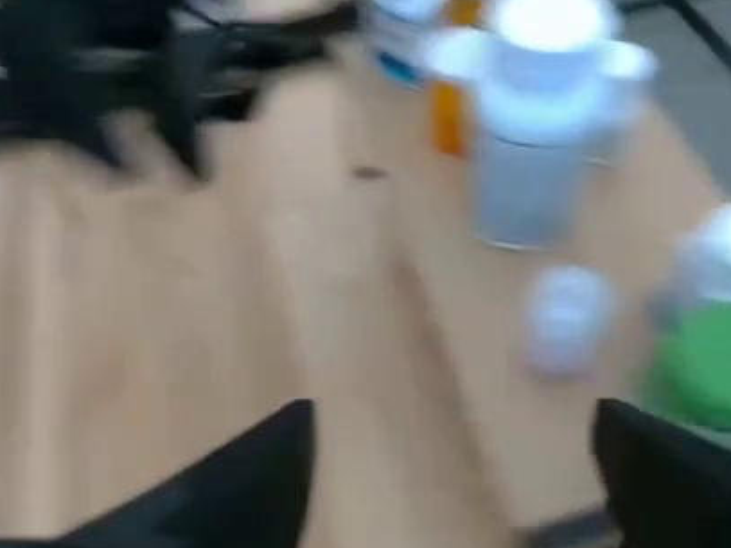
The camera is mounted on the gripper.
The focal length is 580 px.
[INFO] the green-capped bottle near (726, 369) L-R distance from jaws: 11.2 cm to the right
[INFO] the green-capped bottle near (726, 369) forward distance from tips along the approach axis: 10.0 cm
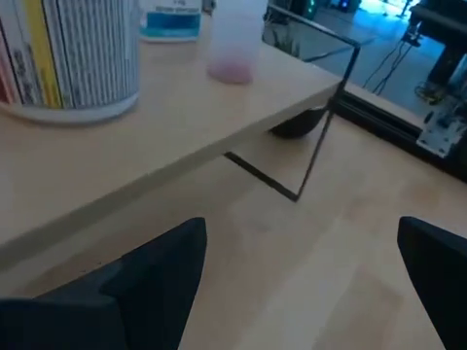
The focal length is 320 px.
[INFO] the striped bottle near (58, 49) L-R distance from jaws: 8.9 cm to the left
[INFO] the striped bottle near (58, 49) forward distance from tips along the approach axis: 2.6 cm
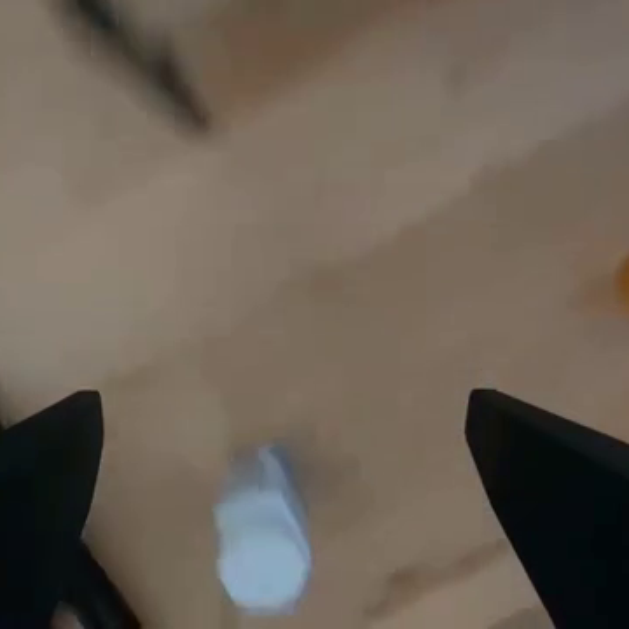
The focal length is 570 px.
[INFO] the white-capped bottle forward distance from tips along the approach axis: 10.4 cm
